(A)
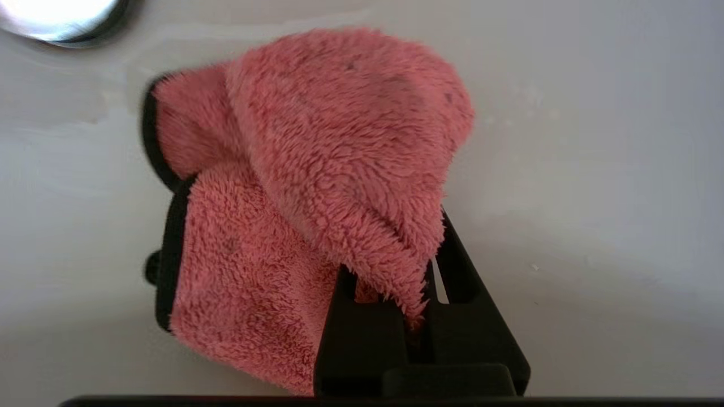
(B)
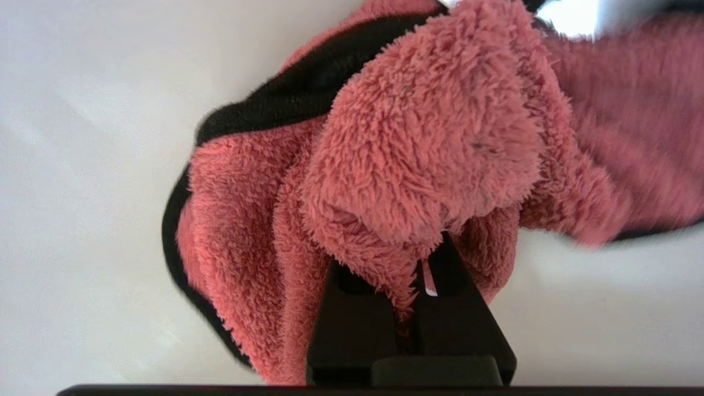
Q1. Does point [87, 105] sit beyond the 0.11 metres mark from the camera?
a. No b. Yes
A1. b

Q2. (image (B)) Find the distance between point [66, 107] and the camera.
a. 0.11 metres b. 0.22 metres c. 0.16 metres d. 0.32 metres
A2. c

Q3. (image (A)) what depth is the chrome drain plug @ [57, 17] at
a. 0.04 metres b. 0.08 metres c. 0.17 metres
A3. c

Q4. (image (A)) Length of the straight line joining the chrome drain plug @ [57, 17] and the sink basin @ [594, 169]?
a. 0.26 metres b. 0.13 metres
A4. a

